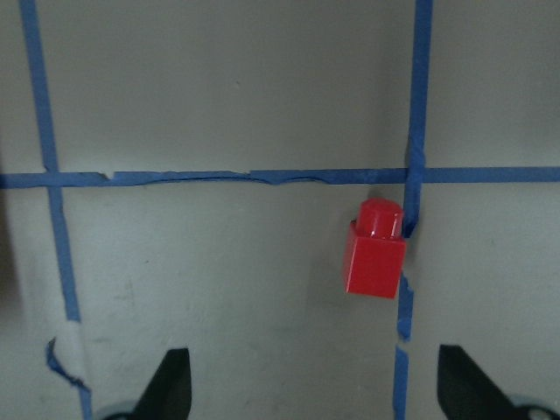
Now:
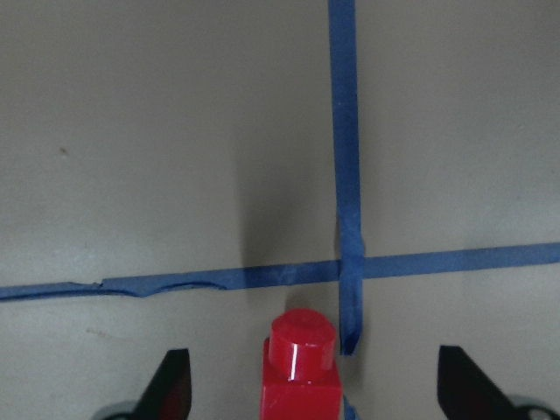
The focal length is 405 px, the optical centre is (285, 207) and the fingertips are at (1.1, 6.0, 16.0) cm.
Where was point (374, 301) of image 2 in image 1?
[428, 200]
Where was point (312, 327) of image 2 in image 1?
[388, 206]
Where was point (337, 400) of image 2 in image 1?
[401, 253]
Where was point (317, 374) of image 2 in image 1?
[389, 234]
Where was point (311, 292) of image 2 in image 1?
[385, 190]
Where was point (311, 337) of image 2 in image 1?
[389, 209]
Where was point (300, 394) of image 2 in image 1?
[378, 244]
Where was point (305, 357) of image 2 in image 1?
[382, 222]
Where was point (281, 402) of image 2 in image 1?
[366, 249]
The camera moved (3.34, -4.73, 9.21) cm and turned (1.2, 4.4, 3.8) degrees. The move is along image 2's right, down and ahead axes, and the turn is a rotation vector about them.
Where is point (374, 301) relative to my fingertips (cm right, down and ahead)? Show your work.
Match in image 1: (428, 200)
Lens distortion: small
Corrected for the turn = (428, 200) rotated by (-1.2, -4.4, -3.8) degrees = (393, 200)
Parallax in y = 200 - 301 = -101 px
Pixels from centre = 200 - 207 = -7 px
Depth = (focal length × move down - pixels from centre × move ahead) / parallax = (405 × (-4.73) - (-7) × 9.21) / (-101) = (-1915.65 - (-64.47)) / (-101) = -1851.18 / (-101) = 18.3 cm
Right of the camera = (x - centre x) × depth / focal length = (374 - 285) × 18.3 / 405 = 4.0 cm
Down from the camera = (y - centre y) × depth / focal length = (301 - 207) × 18.3 / 405 = 4.2 cm
From the fingertips = (right, down, depth) - fingertips = (4.0, 4.2, 18.3) - (1.1, 6.0, 16.0) = (2.9, -1.8, 2.3) cm
Between the fingers? no
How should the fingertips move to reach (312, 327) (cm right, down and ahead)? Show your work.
Match in image 1: (388, 206)
Lens distortion: small
Corrected for the turn = (388, 206) rotated by (-1.2, -4.4, -3.8) degrees = (355, 209)
Parallax in y = 209 - 327 = -118 px
Pixels from centre = 209 - 207 = 2 px
Depth = (focal length × move down - pixels from centre × move ahead) / parallax = (405 × (-4.73) - 2 × 9.21) / (-118) = (-1915.65 - 18.42) / (-118) = -1934.07 / (-118) = 16.4 cm
Right of the camera = (x - centre x) × depth / focal length = (312 - 285) × 16.4 / 405 = 1.1 cm
Down from the camera = (y - centre y) × depth / focal length = (327 - 207) × 16.4 / 405 = 4.9 cm
From the fingertips = (right, down, depth) - fingertips = (1.1, 4.9, 16.4) - (1.1, 6.0, 16.0) = (0.0, -1.1, 0.4) cm
Between the fingers? maybe
